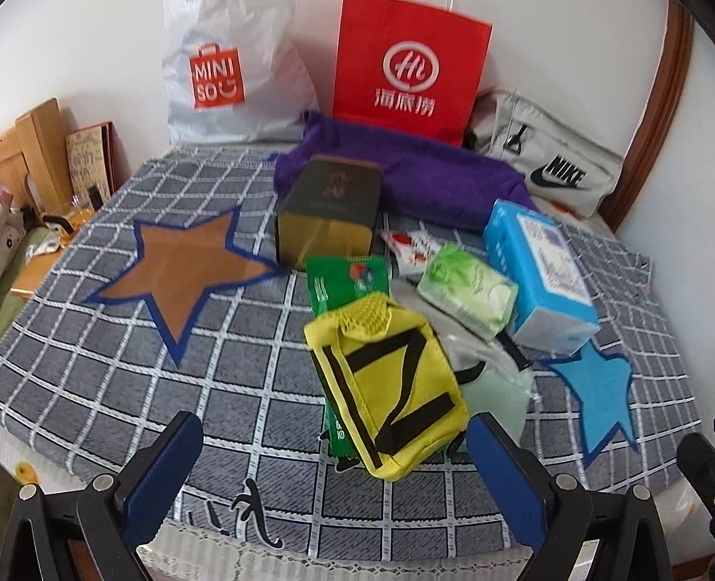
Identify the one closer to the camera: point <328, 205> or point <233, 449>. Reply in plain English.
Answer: In this photo, of point <328, 205> and point <233, 449>, the one closer to the camera is point <233, 449>.
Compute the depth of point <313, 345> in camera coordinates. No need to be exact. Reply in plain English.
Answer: Measured from the camera, point <313, 345> is 6 inches away.
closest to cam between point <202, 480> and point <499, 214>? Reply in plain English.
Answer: Comparing how far point <202, 480> and point <499, 214> are from the camera, the nearer is point <202, 480>.
